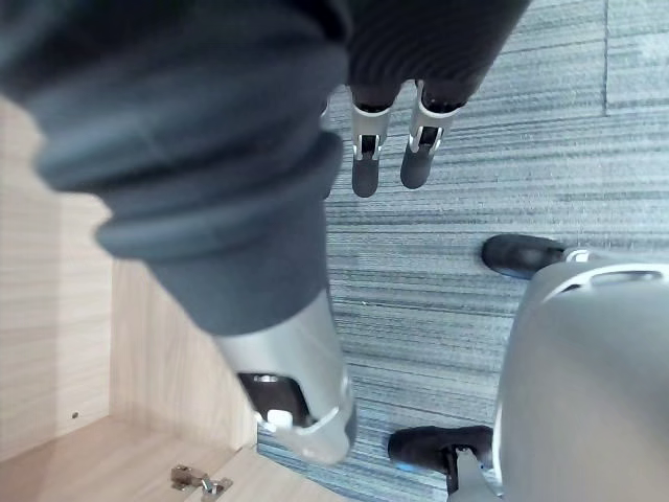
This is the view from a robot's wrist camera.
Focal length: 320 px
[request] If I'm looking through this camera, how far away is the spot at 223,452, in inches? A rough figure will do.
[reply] It's roughly 24 in from the lens.
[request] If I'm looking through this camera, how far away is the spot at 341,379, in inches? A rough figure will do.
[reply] It's roughly 3 in from the lens.
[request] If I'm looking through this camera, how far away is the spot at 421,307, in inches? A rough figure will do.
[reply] It's roughly 22 in from the lens.
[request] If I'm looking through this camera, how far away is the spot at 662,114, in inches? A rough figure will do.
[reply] It's roughly 17 in from the lens.
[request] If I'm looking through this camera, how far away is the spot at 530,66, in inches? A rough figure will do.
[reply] It's roughly 20 in from the lens.
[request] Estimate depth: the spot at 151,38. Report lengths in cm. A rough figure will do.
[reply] 3 cm or so.
